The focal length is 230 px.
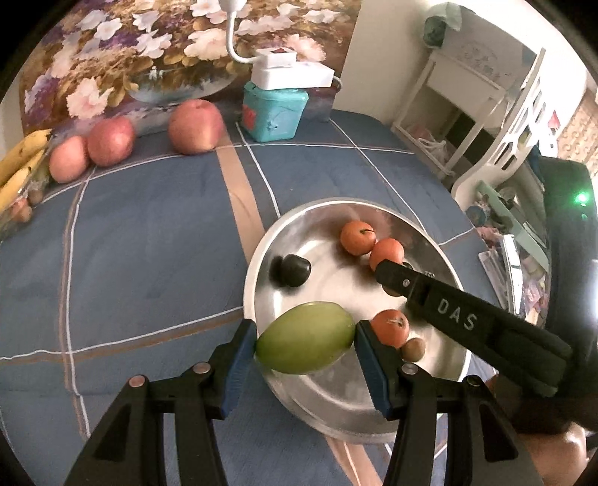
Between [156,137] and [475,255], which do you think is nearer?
[156,137]

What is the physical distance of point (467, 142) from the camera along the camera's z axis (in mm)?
361

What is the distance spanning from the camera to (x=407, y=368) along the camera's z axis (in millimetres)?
72

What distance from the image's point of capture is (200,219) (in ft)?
0.669

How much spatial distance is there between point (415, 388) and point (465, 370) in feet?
0.555

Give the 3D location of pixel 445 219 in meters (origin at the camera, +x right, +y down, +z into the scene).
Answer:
(0.245, -0.074, 0.332)

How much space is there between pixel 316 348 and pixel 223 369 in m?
0.042

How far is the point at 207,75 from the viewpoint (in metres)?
0.235

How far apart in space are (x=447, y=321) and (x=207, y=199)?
8.95 inches

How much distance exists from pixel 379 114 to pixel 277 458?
69.2 centimetres

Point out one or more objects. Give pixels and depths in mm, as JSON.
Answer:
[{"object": "teal box", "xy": [272, 113], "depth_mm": 261}, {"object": "steel bowl", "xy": [261, 246], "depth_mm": 175}, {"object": "small brown fruit", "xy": [413, 349], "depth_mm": 179}, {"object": "dark plum", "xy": [292, 269], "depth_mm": 187}, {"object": "green mango", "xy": [305, 338], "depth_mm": 97}, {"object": "blue checked cloth", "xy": [149, 232], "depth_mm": 183}]

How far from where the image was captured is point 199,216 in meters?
0.205

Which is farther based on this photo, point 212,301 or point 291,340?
point 212,301

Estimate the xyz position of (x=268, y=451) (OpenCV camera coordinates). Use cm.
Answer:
(-2.5, 13.8, 12.5)

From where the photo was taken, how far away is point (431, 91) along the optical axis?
0.429m

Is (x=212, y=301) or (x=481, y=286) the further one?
(x=481, y=286)

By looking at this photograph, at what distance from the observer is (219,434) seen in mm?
123

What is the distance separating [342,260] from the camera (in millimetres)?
229
